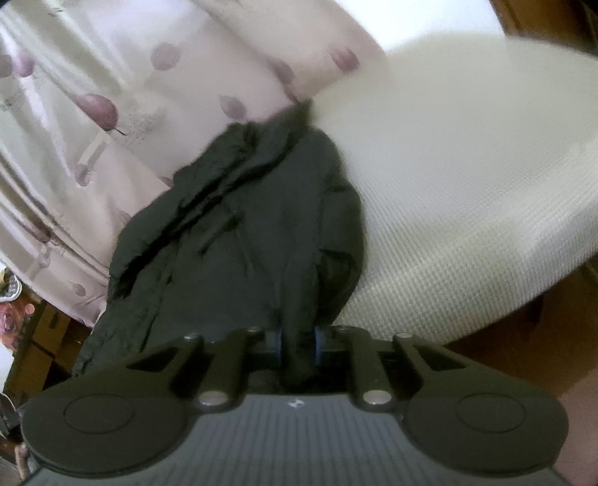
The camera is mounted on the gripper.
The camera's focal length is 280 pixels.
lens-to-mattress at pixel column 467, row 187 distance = 14cm.
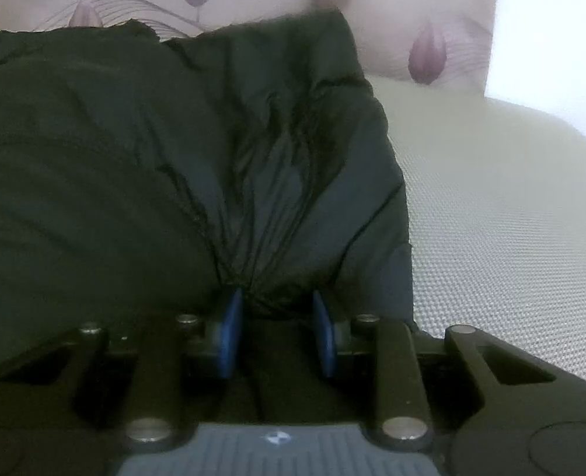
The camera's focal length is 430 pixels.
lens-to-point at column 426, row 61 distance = 49cm.
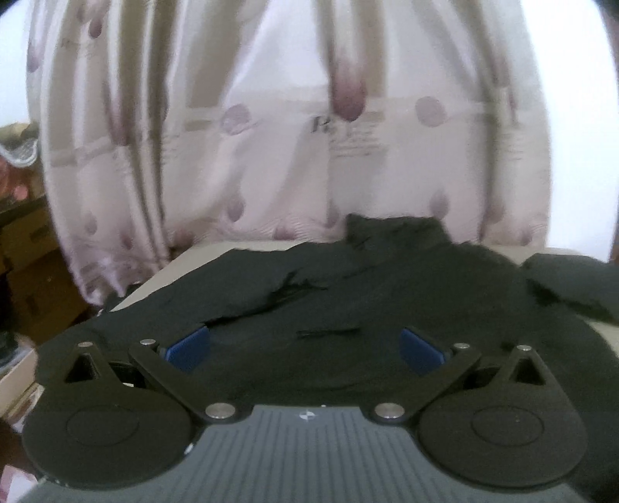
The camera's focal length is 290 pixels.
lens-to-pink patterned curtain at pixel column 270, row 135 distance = 64cm.
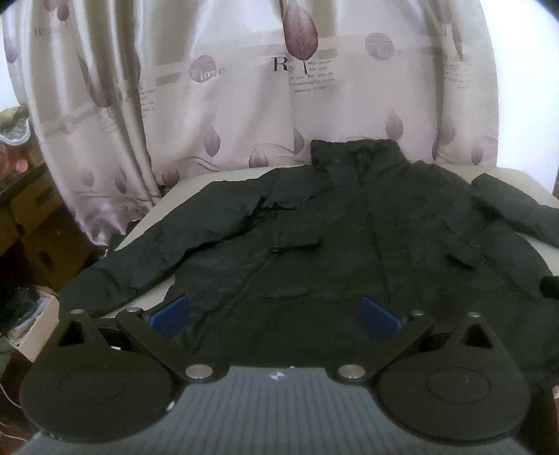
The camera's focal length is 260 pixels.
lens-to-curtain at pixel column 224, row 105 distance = 64cm.
